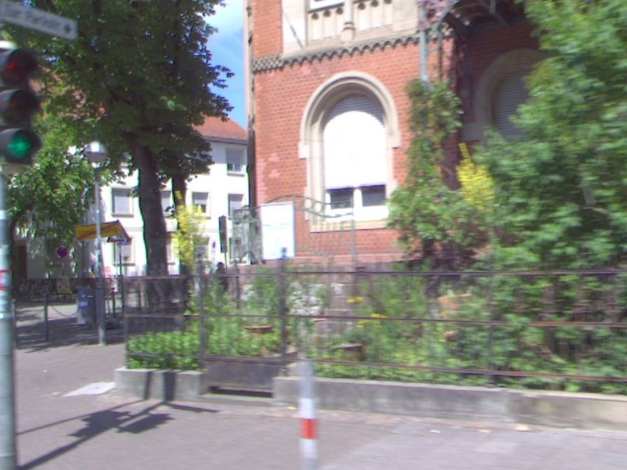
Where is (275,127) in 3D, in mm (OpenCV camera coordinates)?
(-708, -2029, 14286)

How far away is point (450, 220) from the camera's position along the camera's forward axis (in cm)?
977

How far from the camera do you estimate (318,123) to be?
45.5 ft

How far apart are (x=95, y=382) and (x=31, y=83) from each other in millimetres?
4870

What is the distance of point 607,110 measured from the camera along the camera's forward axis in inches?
233

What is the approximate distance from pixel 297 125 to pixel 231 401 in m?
7.66

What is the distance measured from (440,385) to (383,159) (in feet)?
24.7

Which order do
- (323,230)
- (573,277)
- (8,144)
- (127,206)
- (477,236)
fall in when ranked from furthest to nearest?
1. (127,206)
2. (323,230)
3. (477,236)
4. (573,277)
5. (8,144)

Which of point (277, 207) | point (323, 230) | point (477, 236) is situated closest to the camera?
point (477, 236)

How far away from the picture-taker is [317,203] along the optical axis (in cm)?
1157

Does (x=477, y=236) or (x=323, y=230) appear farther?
(x=323, y=230)

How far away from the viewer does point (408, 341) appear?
7.87m

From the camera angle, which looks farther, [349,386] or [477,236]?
[477,236]

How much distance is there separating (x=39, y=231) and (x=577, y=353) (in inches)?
1656

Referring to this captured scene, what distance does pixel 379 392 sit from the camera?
6.32 m

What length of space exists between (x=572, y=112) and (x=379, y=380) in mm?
2919

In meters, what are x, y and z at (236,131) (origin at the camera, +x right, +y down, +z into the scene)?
(-5.39, -7.16, 52.67)

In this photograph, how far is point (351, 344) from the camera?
7.58 metres

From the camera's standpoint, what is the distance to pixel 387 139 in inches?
513

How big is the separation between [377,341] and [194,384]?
197cm

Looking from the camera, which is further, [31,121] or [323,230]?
[323,230]

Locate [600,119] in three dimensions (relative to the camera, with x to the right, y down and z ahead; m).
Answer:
(2.31, -0.89, 5.49)

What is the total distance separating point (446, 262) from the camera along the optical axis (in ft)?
33.4
